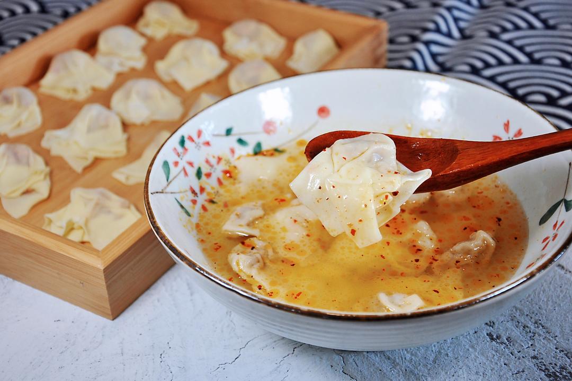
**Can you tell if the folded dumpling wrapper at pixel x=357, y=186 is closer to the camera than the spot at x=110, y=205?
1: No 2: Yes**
2: Yes

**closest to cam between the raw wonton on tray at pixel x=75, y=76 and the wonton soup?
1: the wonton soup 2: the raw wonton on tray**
1: the wonton soup

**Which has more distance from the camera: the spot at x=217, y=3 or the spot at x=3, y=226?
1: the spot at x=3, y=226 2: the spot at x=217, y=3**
2: the spot at x=217, y=3

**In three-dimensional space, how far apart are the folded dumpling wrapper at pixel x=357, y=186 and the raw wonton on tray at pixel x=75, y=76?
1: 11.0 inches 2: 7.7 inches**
1: 11.0 inches

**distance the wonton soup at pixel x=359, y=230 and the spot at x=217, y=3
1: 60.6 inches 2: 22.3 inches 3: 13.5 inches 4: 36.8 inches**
3: 13.5 inches

